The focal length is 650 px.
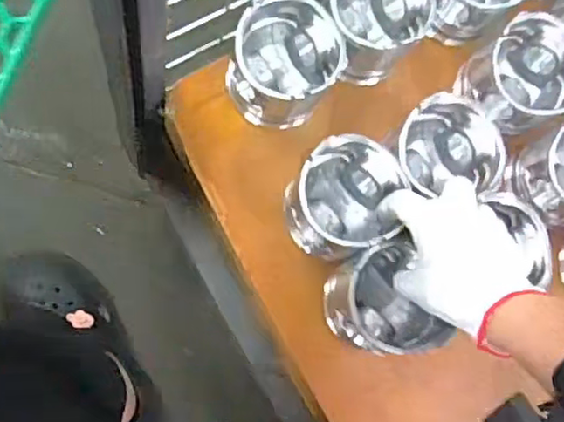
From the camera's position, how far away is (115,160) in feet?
2.739

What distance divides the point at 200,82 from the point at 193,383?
1.387 feet

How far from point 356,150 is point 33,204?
452mm

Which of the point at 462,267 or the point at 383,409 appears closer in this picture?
the point at 462,267

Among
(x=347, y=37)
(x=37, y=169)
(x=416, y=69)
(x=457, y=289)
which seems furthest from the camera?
(x=37, y=169)

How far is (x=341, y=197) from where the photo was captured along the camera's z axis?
584 mm

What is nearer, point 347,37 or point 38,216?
point 347,37

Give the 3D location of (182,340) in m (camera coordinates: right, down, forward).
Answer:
(-0.134, 0.173, 0.848)

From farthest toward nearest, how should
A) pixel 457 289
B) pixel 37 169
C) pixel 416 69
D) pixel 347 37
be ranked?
pixel 37 169 > pixel 416 69 > pixel 347 37 > pixel 457 289

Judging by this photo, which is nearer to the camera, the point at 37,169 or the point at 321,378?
the point at 321,378

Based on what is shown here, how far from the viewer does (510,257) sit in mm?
501

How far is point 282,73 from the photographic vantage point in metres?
0.596

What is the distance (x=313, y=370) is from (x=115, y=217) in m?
0.386

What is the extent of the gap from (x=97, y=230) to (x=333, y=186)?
385 mm

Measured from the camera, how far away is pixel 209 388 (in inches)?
33.07

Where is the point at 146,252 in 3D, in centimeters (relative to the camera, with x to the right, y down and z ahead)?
(-18.1, 5.6, 85.3)

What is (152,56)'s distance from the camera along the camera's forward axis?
19.91 inches

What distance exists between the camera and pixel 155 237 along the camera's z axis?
0.855 metres

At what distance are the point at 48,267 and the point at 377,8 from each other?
0.500 m

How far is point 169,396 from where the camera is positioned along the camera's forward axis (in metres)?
0.836

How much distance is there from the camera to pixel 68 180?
818 millimetres

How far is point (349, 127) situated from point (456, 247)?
19.7cm

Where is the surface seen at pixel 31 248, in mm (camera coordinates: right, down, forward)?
(-317, 47, 802)
